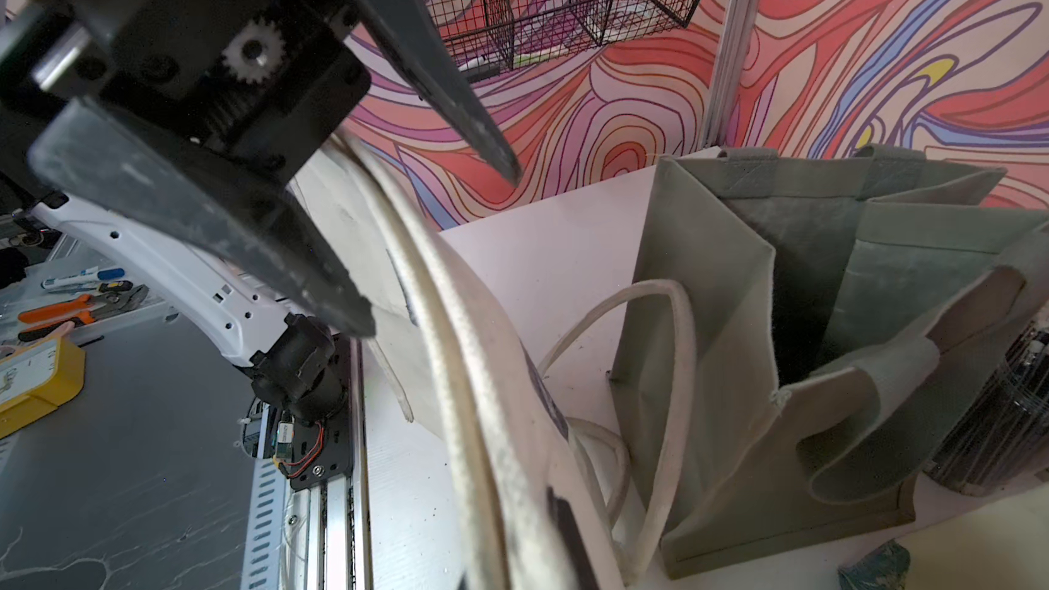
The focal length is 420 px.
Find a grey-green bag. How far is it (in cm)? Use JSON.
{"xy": [865, 290], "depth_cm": 32.9}
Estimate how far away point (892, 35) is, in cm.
53.0
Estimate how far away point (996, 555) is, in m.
0.242
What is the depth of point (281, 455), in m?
0.507
